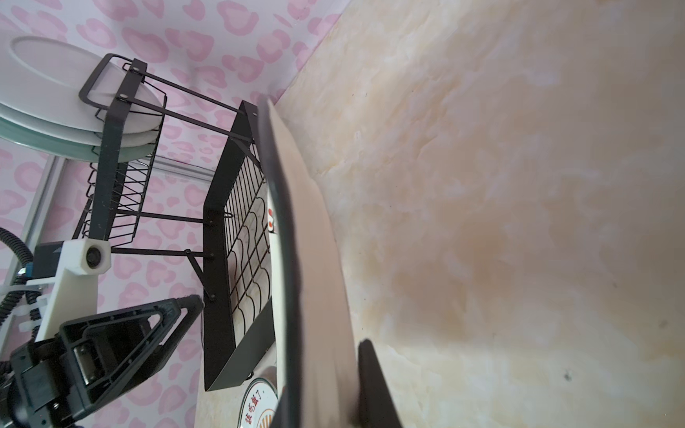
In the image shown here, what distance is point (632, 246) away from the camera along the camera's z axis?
0.463ft

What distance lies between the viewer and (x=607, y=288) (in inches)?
5.74

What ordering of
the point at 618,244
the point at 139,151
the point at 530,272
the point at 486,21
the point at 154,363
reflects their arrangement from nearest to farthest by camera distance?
the point at 618,244
the point at 530,272
the point at 486,21
the point at 154,363
the point at 139,151

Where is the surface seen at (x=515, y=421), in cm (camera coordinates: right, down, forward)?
(10.5, 11.8, 16.7)

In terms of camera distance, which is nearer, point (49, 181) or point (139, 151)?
point (139, 151)

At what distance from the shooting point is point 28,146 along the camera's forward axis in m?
0.276

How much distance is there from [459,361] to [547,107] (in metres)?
0.175

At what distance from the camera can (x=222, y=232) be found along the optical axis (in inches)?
24.39

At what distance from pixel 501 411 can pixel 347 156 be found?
10.37 inches

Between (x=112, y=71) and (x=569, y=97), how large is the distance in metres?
0.510

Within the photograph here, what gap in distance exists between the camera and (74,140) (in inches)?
11.14

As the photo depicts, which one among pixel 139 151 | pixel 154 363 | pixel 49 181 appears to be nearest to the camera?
pixel 154 363

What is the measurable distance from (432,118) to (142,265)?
84.5 cm

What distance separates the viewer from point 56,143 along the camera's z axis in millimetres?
285

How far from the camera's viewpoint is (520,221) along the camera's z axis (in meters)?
0.181

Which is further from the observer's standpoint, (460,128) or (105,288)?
(105,288)

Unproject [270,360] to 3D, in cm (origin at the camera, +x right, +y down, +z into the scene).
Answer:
(-11.0, 20.8, 40.2)

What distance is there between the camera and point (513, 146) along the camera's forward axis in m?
0.191

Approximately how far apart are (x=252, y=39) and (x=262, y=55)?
0.119ft

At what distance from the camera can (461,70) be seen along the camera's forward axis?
9.13 inches

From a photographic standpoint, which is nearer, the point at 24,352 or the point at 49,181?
the point at 24,352

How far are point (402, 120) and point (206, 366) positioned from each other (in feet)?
1.464

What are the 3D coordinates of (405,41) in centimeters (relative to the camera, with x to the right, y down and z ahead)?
(6.8, -17.7, 29.0)
